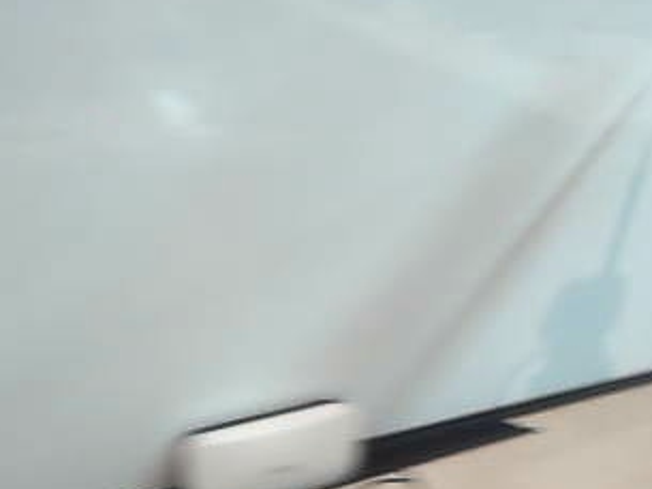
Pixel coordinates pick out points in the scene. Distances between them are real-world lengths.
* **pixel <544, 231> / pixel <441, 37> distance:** 194 mm.
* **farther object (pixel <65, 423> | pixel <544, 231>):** Pixel <544, 231>.
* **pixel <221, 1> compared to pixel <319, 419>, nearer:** Pixel <221, 1>.
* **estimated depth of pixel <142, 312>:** 605 mm.
